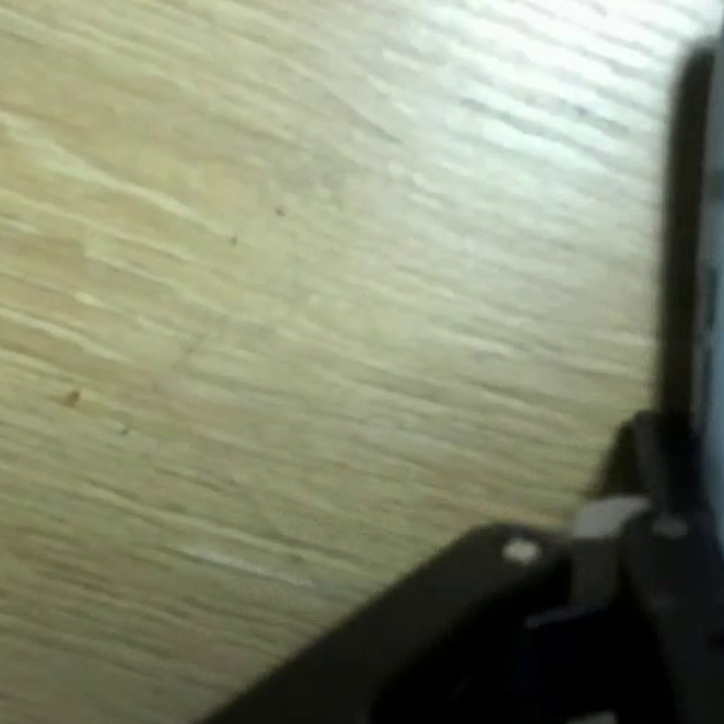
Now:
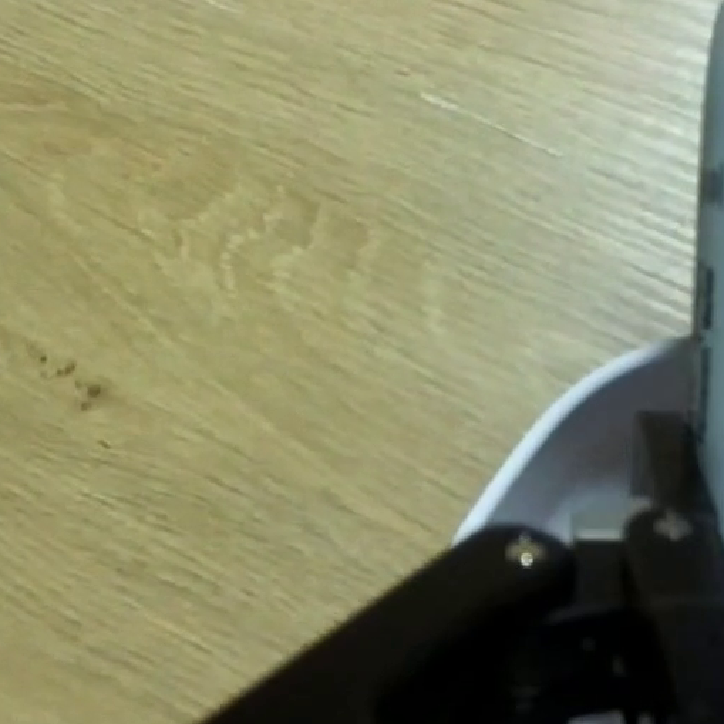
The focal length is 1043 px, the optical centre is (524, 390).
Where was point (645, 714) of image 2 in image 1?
on the gripper
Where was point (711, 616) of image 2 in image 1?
on the gripper
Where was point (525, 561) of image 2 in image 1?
on the gripper
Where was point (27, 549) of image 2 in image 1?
out of view
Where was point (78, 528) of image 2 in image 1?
out of view
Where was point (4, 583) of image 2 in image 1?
out of view
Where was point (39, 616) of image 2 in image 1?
out of view
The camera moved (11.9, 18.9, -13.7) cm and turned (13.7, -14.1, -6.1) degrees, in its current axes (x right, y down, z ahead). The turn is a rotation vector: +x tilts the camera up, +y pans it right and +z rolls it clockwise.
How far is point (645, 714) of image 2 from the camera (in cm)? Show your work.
Match in image 1: it moves with the camera, so can't triangulate
Depth by eye ~ 11.1 cm
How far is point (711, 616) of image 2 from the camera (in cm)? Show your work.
Match in image 1: it moves with the camera, so can't triangulate
Depth by eye ~ 10.2 cm
